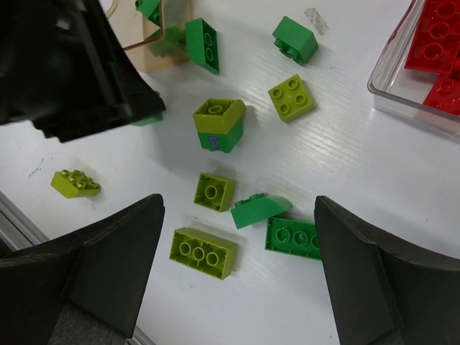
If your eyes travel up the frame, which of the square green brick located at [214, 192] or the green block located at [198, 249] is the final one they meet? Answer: the square green brick
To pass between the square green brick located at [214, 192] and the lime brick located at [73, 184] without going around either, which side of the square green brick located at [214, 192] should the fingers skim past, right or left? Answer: left
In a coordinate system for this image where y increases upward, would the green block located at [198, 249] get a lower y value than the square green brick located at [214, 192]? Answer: yes
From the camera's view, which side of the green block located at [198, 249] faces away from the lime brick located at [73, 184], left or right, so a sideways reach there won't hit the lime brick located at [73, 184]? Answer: right
